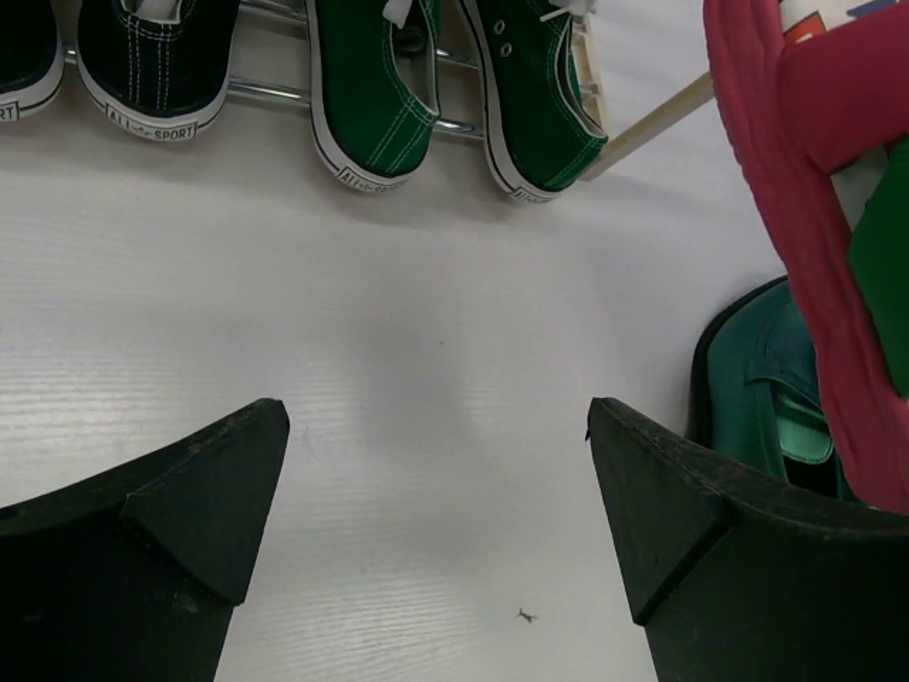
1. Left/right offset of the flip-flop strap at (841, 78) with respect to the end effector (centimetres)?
13.0 to the right
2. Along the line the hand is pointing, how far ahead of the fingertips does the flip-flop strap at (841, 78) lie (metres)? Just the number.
0.098
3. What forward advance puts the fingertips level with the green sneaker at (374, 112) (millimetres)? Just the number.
195
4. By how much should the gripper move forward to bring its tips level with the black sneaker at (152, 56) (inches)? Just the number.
6.1
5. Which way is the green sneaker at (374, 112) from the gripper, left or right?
left
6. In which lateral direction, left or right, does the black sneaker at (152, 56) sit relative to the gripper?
left
